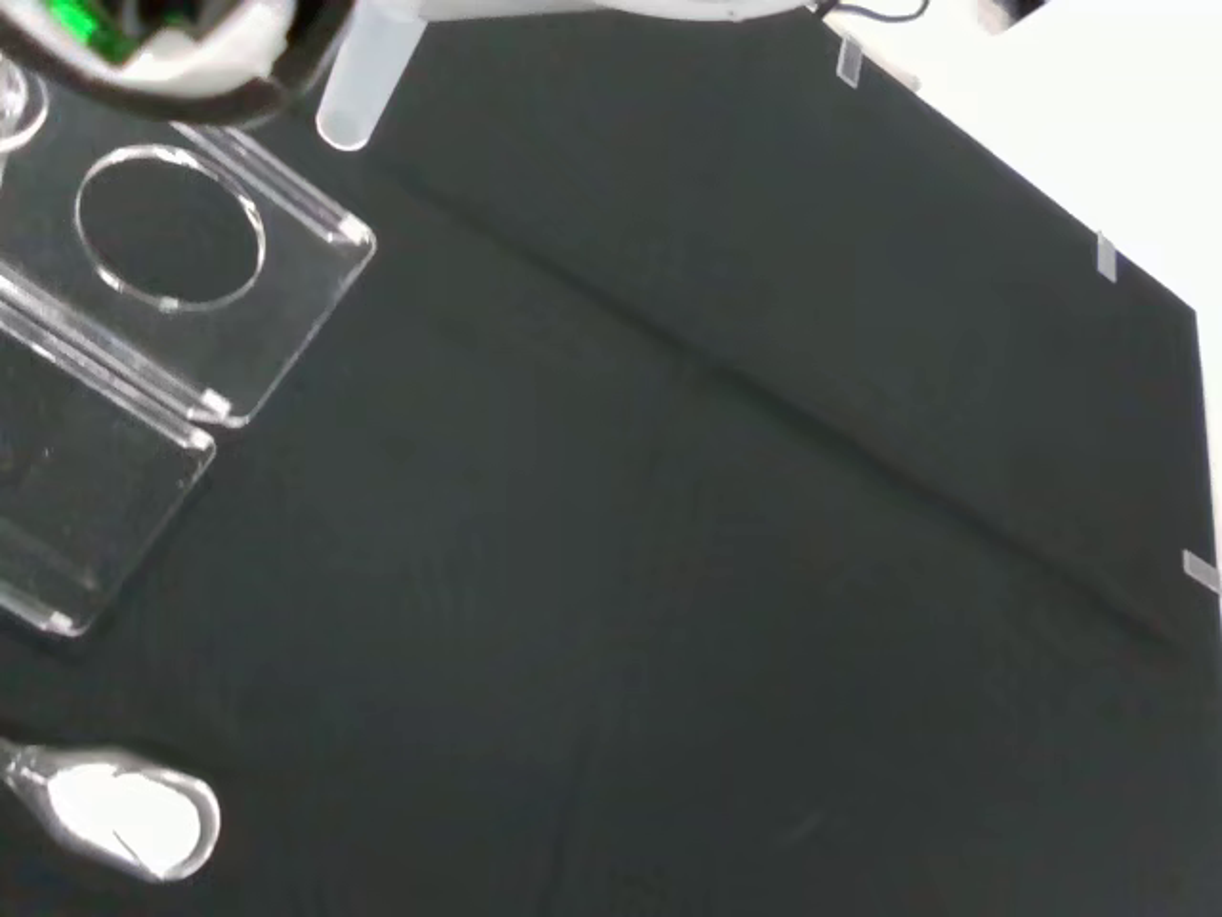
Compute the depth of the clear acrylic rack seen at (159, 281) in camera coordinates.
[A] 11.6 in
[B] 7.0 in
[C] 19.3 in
C
